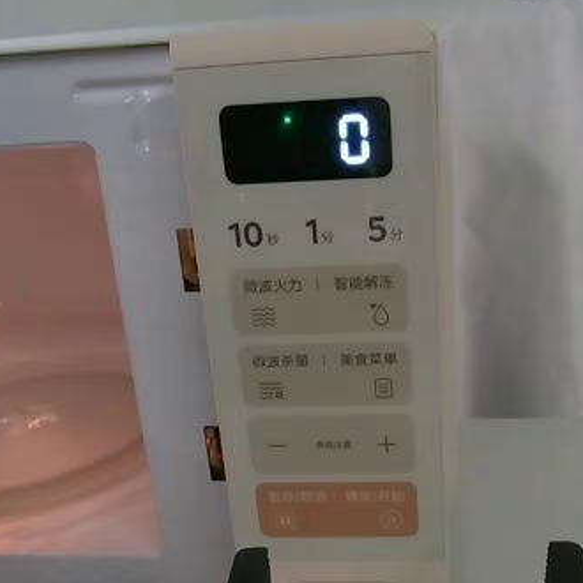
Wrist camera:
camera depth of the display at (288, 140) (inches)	8.4
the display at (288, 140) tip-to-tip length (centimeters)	5.3
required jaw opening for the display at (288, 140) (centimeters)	2.4
